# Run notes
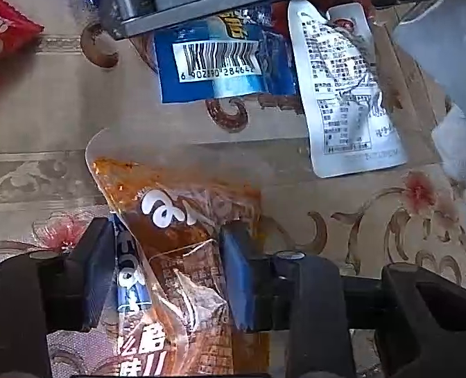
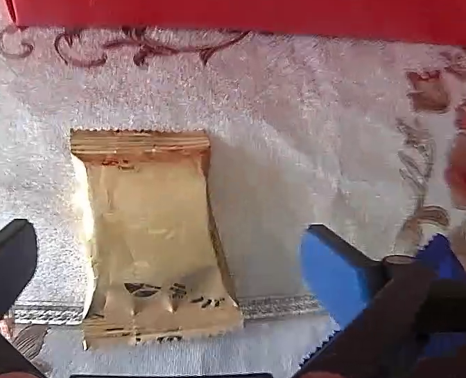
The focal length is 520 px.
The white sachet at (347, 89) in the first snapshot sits 239 mm from the camera.
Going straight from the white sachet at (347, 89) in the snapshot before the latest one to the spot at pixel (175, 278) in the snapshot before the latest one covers 137 mm.
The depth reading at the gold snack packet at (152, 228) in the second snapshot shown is 173 mm.
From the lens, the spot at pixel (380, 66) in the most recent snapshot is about 227 mm away.
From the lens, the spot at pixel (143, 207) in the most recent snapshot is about 175 mm away.
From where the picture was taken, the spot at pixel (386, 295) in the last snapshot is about 94 mm away.
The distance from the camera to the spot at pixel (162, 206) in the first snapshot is 149 mm.
